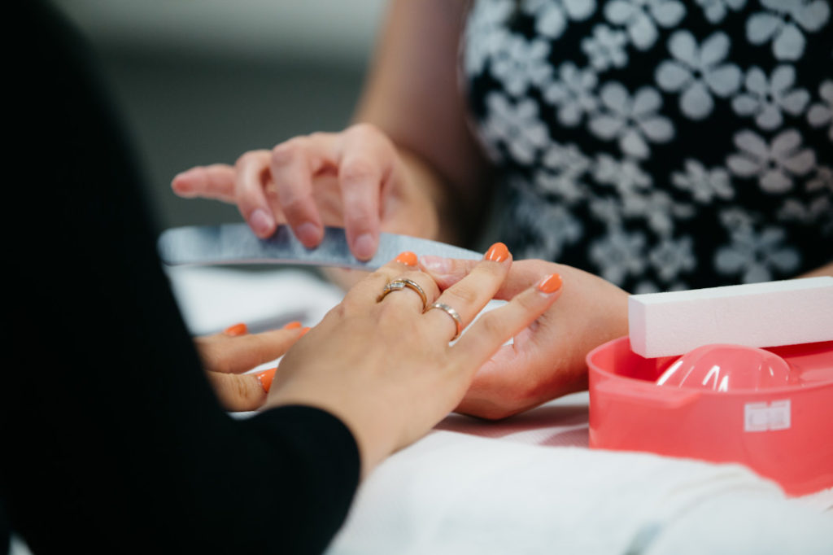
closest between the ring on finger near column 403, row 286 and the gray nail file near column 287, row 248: ring on finger
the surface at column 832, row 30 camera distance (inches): 21.5
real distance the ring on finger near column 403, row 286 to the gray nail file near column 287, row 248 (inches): 5.5
